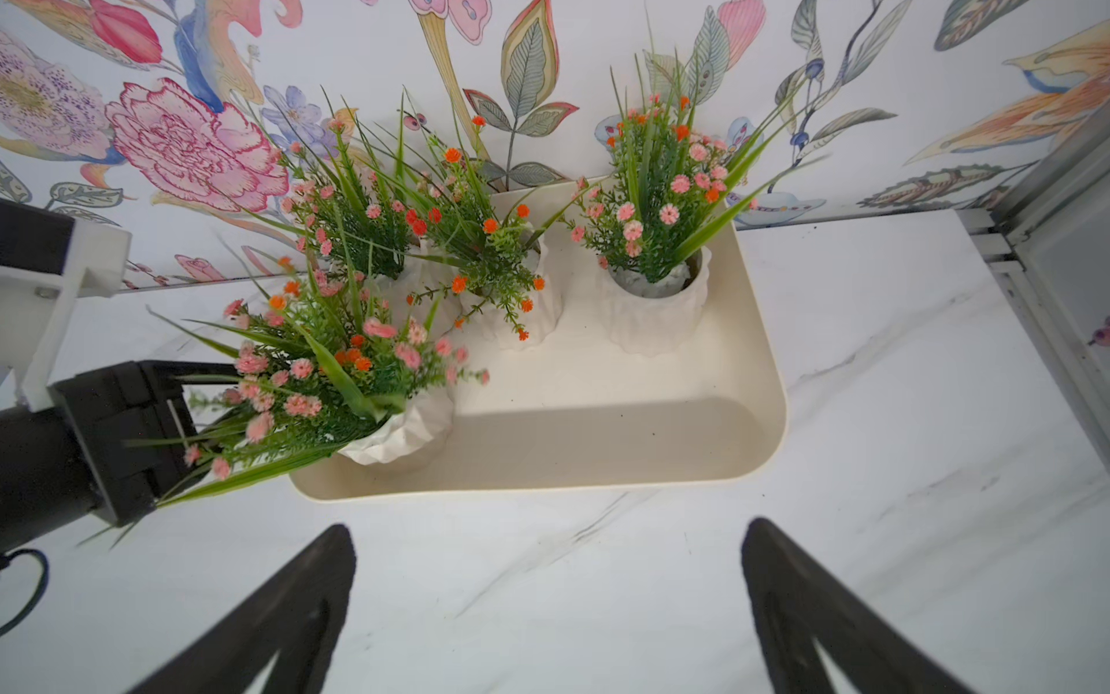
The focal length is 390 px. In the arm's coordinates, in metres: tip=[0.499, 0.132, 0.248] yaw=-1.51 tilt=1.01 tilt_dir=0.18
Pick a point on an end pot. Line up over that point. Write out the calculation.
End pot: at (652, 312)
Where the gripper would land: (599, 572)
Offset right in the picture ≈ 0.055 m
Offset up in the picture ≈ 0.159 m
Picture right, in the arm's axes = (cos(yaw), sin(yaw)) = (cos(-1.51), sin(-1.51)) = (0.061, -0.998)
Picture up, in the arm's axes = (-sin(yaw), cos(yaw)) = (0.998, 0.061)
Move = offset right × picture right + offset up × picture up = 0.055 × (0.061, -0.998) + 0.159 × (0.998, 0.061) = (0.162, -0.045) m
New position = tip + move = (0.499, 0.132) + (0.162, -0.045) = (0.661, 0.087) m
Distance to move = √(0.162² + (-0.045)²) = 0.168 m
Lined up before the move (within 0.02 m)? 0.168 ≥ 0.02, so no
